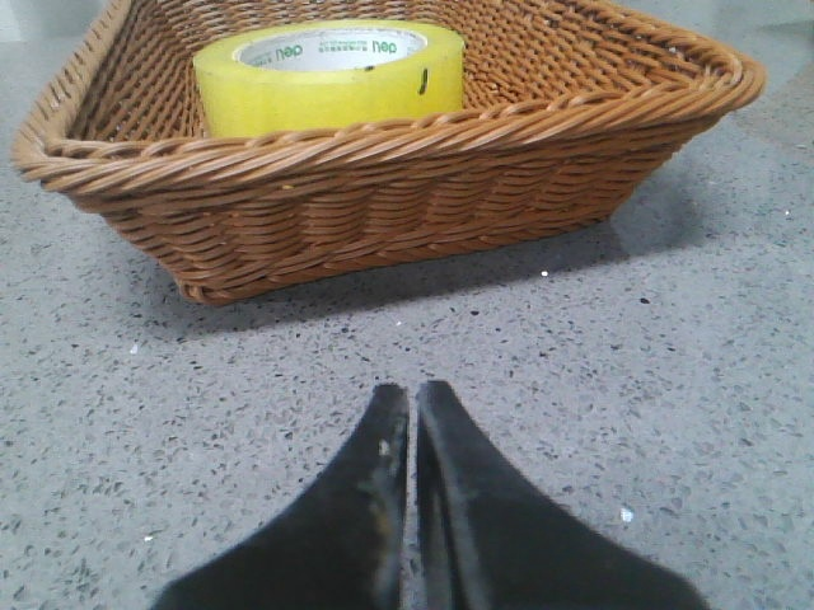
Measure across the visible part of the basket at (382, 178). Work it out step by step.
Actual size ~ 20.8 cm
Edge pixels: (13, 152), (673, 152)
Size in the image = 673 - 13 = 660 px
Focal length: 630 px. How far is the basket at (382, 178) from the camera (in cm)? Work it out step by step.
Distance = focal length * actual size / size in the image = 630 * 20.8 / 660 = 19.9 cm
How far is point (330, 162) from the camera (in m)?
0.173
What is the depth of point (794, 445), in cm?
16.6
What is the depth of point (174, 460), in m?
0.167
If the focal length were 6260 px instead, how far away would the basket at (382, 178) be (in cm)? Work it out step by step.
Distance = focal length * actual size / size in the image = 6260 * 20.8 / 660 = 197.3 cm
